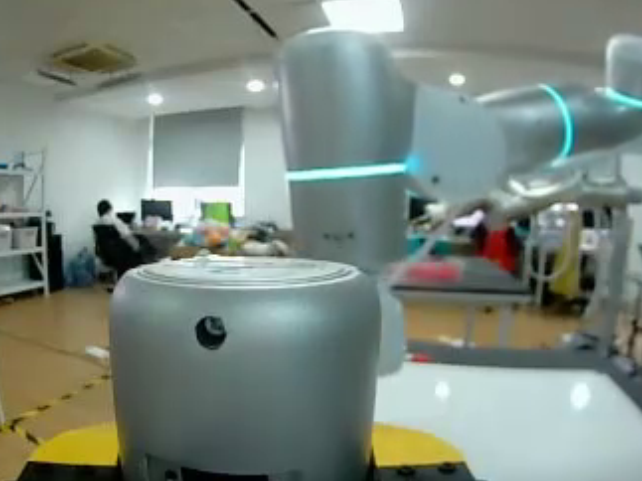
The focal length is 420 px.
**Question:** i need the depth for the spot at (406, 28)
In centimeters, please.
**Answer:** It's about 337.1 centimeters away.

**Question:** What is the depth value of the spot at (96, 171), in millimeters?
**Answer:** Estimated at 4975 millimeters.

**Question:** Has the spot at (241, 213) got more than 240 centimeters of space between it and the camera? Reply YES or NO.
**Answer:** YES

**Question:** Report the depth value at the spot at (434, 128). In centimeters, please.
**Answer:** It's roughly 34.0 centimeters from the lens.

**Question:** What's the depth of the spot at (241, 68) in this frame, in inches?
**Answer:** The camera is 163.0 inches from the spot at (241, 68).

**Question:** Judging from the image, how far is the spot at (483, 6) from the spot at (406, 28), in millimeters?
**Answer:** Looks like 792 millimeters.

